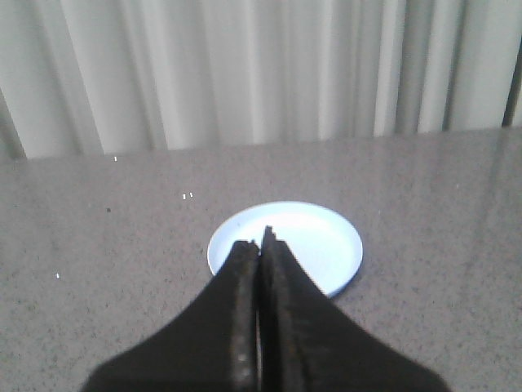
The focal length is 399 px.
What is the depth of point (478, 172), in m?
0.630
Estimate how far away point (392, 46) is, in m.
0.696
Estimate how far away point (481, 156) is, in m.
0.671
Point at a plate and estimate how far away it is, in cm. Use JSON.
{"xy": [344, 244], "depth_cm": 50.1}
